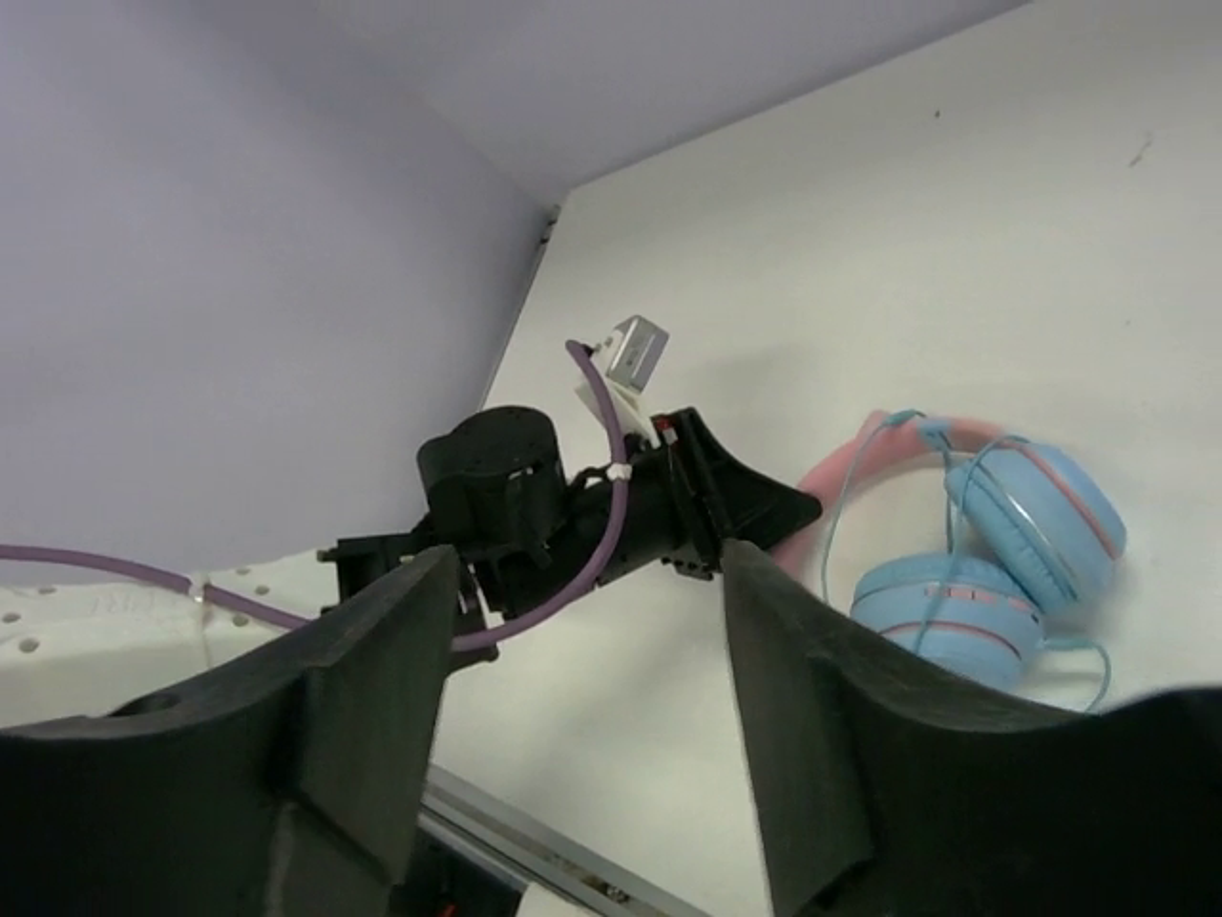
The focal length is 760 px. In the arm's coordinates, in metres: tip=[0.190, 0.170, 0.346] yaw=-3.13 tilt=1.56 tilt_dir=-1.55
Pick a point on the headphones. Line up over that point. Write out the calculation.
Headphones: at (969, 612)
Going straight down, the gripper lands at: (1087, 839)
Gap right in the picture ~ -0.001 m
Gap up in the picture ~ 0.089 m
Picture right, in the arm's axes = (cos(yaw), sin(yaw)) = (cos(-3.13), sin(-3.13)) = (-1.000, -0.012)
Picture up, in the arm's axes = (-sin(yaw), cos(yaw)) = (0.012, -1.000)
Move = gap right * picture right + gap up * picture up = -0.001 * (-1.000, -0.012) + 0.089 * (0.012, -1.000) = (0.002, -0.089) m
Goal = tip + move = (0.190, 0.170) + (0.002, -0.089) = (0.192, 0.081) m
Length of the move = sqrt(0.002**2 + (-0.089)**2) = 0.089 m
Lined up already (within 0.02 m)? 0.089 >= 0.02, so no
